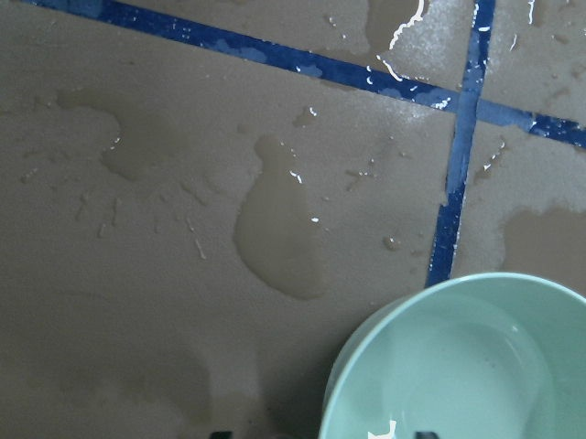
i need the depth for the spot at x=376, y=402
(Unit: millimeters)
about 169 millimeters
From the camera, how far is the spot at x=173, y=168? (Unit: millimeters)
about 170 millimeters
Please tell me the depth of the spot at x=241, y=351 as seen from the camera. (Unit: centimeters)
about 17.0 centimeters
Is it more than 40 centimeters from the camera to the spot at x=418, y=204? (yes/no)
no
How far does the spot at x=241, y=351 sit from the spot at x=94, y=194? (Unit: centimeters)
about 8.5 centimeters
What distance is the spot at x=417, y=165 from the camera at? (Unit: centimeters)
about 18.5 centimeters
